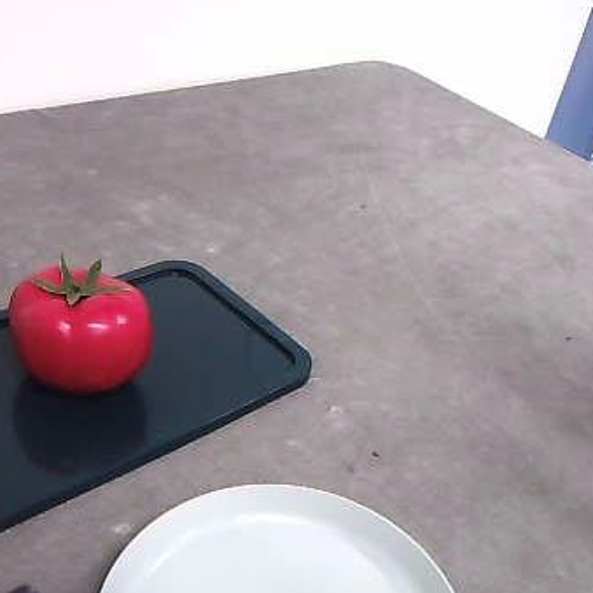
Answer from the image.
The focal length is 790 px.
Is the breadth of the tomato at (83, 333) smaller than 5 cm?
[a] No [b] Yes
[a]
